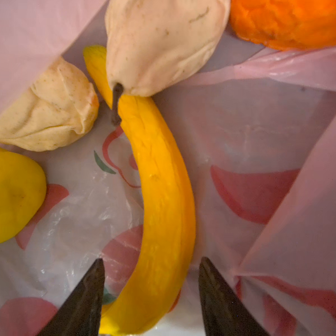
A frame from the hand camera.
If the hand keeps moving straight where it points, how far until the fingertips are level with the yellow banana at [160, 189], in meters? Roughly 0.024 meters ahead of the tips.
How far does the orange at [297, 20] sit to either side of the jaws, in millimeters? Around 68 millimeters right.
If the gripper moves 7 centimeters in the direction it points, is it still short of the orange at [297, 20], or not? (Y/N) N
